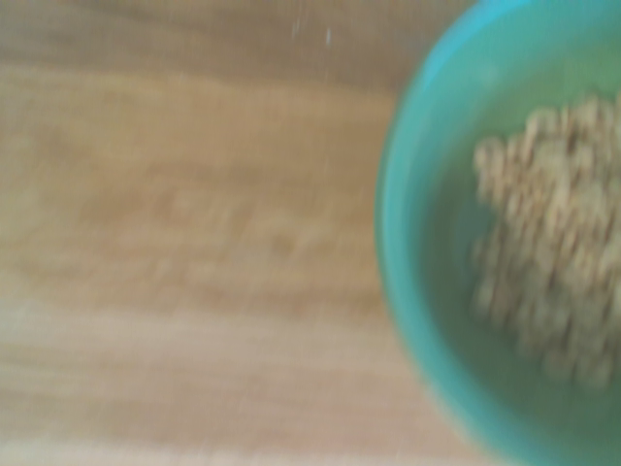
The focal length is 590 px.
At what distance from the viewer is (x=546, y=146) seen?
243 mm

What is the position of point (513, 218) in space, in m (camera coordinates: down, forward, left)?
(-0.004, 0.238, -0.081)

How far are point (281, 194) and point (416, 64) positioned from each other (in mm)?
81

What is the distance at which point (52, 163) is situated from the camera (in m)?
0.244

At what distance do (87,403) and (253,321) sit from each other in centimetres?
7.1

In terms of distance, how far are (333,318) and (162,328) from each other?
0.068m

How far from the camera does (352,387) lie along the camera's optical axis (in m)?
0.234

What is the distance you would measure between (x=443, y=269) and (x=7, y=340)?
0.173 m

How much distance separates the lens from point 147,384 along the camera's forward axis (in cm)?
23.2

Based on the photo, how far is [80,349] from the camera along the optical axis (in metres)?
0.233

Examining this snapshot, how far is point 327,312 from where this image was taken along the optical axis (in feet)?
0.780

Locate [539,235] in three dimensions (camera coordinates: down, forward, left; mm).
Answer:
(3, 237, -90)

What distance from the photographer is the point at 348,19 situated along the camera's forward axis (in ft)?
0.839

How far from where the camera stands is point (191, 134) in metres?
0.247

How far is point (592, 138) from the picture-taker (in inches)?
9.64

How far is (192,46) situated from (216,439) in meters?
0.162

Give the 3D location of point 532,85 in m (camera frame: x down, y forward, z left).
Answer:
(-0.058, 0.243, -0.090)

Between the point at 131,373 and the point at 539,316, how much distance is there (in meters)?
0.161
